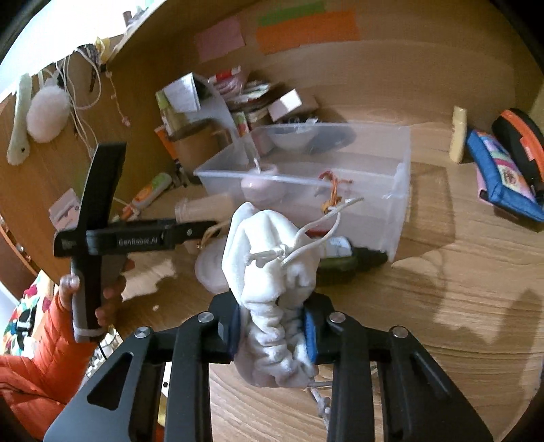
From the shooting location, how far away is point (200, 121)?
36.7cm

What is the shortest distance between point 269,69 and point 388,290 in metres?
0.45

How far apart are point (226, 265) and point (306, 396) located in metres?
0.12

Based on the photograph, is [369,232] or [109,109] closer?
[369,232]

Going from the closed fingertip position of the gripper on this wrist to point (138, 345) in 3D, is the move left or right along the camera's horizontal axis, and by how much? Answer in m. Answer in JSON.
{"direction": "left", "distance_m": 0.048}

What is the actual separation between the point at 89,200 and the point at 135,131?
14.60 inches

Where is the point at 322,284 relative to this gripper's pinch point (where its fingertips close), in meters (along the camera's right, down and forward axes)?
(0.048, 0.016, 0.053)

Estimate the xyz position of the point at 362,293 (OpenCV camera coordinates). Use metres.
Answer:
(0.081, 0.058, 0.162)

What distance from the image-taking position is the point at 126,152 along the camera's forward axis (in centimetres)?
38.7

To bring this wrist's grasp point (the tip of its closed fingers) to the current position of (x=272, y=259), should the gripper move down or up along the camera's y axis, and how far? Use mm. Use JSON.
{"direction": "up", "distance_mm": 23}

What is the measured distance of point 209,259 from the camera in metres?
0.20

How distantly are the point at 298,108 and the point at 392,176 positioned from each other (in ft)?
0.67

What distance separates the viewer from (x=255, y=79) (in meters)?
0.39

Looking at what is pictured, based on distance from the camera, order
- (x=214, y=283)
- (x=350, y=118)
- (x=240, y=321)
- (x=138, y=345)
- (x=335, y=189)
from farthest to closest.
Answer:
1. (x=350, y=118)
2. (x=214, y=283)
3. (x=335, y=189)
4. (x=240, y=321)
5. (x=138, y=345)

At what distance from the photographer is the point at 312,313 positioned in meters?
0.08

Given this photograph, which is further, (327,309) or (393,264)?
(393,264)

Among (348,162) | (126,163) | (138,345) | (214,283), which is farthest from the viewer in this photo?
(126,163)

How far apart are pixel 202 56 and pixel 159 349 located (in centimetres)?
58.9

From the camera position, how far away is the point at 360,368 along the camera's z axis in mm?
49

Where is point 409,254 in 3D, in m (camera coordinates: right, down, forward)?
(0.139, 0.028, 0.174)

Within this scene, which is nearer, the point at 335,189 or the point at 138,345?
the point at 138,345

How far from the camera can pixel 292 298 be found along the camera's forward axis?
0.285ft

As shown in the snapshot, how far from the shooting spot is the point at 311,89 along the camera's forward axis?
352mm

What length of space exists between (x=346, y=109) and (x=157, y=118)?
445mm

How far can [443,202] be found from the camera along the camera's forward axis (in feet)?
0.67

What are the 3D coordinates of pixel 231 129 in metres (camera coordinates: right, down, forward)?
(-0.073, -0.188, 0.370)

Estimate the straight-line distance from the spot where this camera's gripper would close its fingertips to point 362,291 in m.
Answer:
0.09
